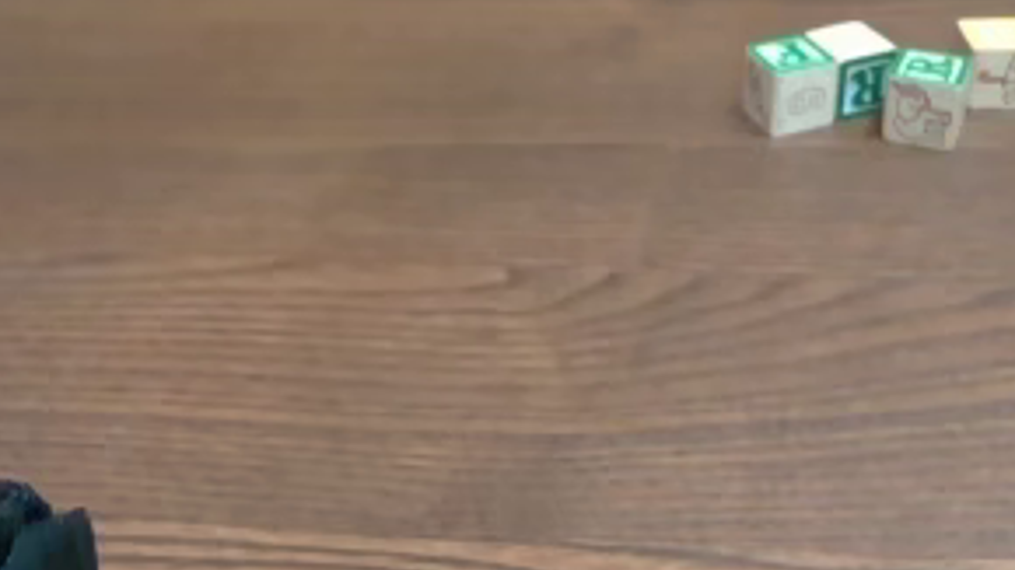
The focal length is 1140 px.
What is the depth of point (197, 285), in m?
0.401
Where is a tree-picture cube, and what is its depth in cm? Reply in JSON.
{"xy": [925, 99], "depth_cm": 45.6}
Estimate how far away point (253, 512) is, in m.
0.311
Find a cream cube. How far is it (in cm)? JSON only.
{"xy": [1002, 40], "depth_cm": 48.0}
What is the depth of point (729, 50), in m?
0.551
